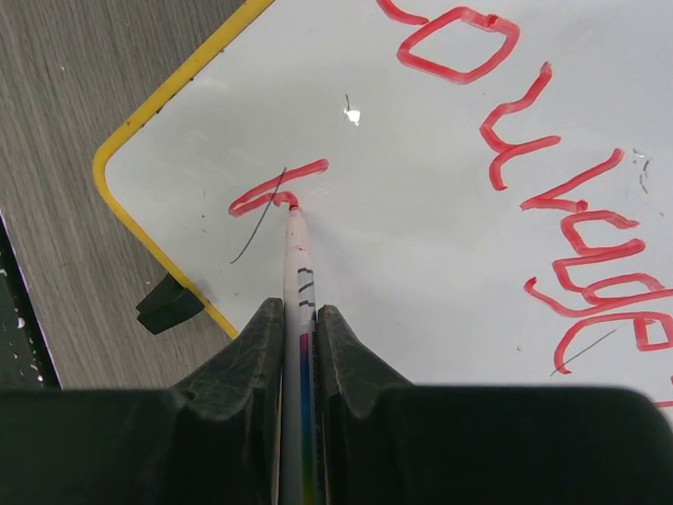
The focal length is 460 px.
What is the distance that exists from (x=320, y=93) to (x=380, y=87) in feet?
0.07

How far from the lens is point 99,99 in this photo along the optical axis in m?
0.22

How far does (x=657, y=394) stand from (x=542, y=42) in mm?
146

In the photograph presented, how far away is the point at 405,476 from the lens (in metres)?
0.03

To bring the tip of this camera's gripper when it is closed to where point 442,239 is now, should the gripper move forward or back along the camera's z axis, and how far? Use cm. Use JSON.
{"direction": "forward", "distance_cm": 2.6}

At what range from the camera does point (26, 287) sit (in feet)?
0.72

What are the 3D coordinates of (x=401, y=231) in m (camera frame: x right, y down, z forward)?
(0.025, -0.008, 0.177)

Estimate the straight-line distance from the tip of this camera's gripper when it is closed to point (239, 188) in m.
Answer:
0.07

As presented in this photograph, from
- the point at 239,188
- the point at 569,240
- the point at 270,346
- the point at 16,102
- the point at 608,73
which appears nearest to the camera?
the point at 270,346

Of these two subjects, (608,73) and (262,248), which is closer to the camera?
(608,73)

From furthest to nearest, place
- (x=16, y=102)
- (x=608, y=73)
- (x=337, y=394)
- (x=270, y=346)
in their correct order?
(x=16, y=102) > (x=608, y=73) > (x=270, y=346) > (x=337, y=394)

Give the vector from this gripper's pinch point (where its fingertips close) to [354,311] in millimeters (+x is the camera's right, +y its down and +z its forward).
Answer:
(20, 7, 57)

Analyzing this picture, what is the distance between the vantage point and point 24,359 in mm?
224

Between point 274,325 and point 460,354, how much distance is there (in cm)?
11.1

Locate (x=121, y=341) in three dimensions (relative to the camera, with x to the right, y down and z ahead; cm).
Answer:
(-11.8, 4.9, 24.1)

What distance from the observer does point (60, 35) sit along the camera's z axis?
0.21 m

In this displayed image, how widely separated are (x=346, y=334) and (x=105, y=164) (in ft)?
0.47

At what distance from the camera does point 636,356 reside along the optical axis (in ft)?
0.59

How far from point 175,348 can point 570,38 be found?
0.754ft

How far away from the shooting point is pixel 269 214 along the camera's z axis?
18.9 cm

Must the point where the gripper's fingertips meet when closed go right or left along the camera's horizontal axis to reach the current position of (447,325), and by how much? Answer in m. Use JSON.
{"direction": "right", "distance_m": 0.059}

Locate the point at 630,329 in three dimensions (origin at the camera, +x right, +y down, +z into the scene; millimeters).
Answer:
(110, 29, 175)

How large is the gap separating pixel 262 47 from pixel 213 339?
0.17 meters

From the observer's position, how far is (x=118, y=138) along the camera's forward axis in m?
0.18

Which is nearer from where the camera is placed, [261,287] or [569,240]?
[569,240]

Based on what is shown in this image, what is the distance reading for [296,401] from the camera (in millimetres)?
110

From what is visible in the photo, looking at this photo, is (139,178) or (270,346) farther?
(139,178)
